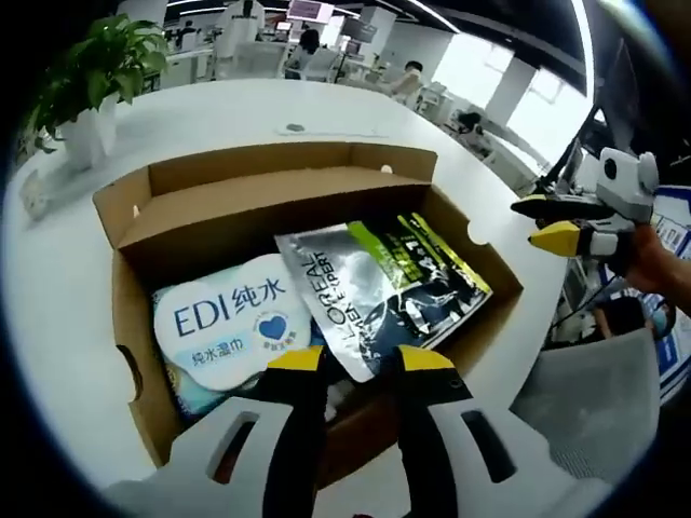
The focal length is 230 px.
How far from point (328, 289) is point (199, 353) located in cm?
9.0

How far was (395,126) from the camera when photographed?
62.5 centimetres

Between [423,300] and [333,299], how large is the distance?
0.067 m

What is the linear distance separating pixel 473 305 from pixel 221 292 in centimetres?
18.9

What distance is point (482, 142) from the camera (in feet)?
12.099

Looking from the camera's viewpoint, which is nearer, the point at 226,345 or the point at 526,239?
the point at 226,345

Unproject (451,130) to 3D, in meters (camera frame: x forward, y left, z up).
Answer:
(4.135, -2.076, 2.612)

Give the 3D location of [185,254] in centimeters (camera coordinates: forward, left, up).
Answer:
(12.1, 11.2, -0.2)

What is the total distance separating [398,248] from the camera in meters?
0.186

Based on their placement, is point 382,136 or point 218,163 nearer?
point 218,163

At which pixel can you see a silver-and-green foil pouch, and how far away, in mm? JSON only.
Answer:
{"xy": [378, 286], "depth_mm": 155}

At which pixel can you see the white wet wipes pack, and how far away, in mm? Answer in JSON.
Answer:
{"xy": [232, 322], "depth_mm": 114}

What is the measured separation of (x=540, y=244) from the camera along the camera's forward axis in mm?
153

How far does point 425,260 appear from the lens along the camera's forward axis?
0.188 metres

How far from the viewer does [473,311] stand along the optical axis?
0.552 ft

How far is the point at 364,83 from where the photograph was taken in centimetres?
268.7

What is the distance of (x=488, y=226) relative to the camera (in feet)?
1.359

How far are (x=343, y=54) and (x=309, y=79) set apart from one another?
1.389 m
